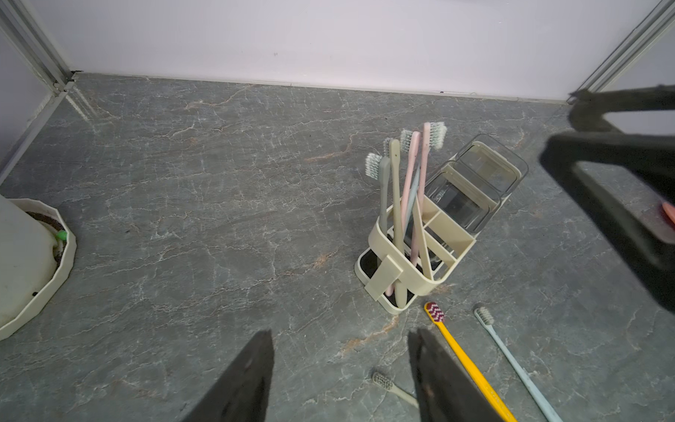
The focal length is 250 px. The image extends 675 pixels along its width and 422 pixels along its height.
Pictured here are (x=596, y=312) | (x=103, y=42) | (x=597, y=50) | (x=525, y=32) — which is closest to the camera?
(x=596, y=312)

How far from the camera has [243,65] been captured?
50.7 centimetres

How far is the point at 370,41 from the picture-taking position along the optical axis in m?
0.501

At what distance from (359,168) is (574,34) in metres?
0.579

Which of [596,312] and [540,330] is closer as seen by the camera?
[540,330]

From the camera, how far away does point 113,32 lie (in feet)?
1.441

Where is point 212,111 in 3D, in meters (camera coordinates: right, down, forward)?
(-0.225, -0.168, 0.446)

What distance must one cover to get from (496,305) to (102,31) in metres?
0.763

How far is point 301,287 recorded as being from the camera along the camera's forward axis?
1.031 feet

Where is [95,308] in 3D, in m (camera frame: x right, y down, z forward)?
(-0.262, 0.098, 0.273)

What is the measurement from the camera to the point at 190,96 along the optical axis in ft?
1.499

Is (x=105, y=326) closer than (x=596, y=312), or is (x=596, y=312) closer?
(x=105, y=326)

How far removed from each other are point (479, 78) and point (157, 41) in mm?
691

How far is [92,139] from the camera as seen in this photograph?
0.381 metres

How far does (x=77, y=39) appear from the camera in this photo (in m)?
0.440

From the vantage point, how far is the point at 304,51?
49.9cm

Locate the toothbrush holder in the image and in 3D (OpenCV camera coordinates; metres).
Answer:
(414, 262), at (0.075, 0.046, 0.247)

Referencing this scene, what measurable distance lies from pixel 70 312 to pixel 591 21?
989 millimetres
